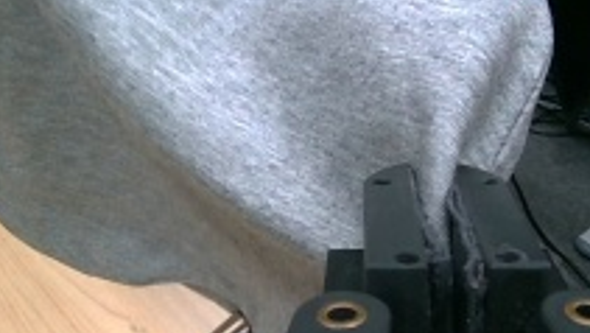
<question>Please identify which of the spot at x=563, y=200 and the spot at x=185, y=146 is nearest the camera.</question>
<answer>In the comparison between the spot at x=563, y=200 and the spot at x=185, y=146, the closer to the camera is the spot at x=185, y=146.</answer>
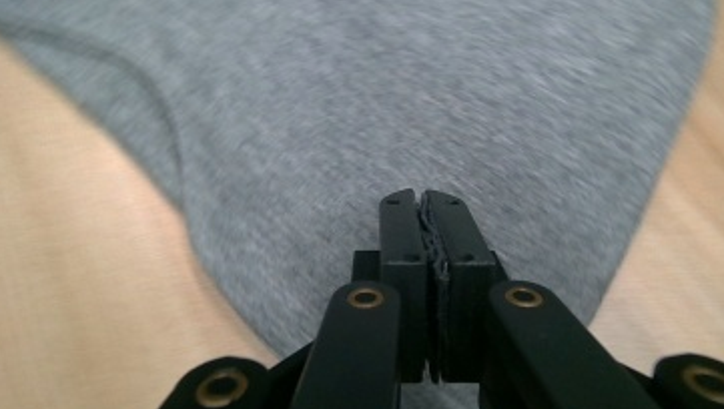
<question>Please identify which of the spot at x=269, y=269 and the spot at x=265, y=153 is nearest the camera.</question>
<answer>In the comparison between the spot at x=269, y=269 and the spot at x=265, y=153, the closer to the camera is the spot at x=269, y=269.</answer>
